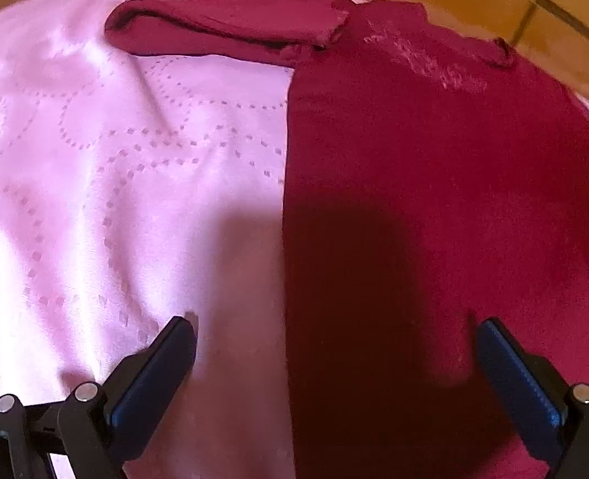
(1) What's the camera depth reading for the sleeves at x=224, y=17? (Unit: inches)
Solution: I'd say 8.5 in.
(2) Along the viewing direction, how far away is the pink bedspread at x=58, y=166? (Unit: inches)
Solution: That's 5.3 in.
(3) For this image, determine the depth of the spot at x=346, y=238. (Unit: inches)
Solution: Roughly 5.3 in.
(4) Which sits closer to the camera, the spot at x=430, y=380 or the spot at x=368, y=76, in this frame?
Solution: It's the spot at x=430, y=380.
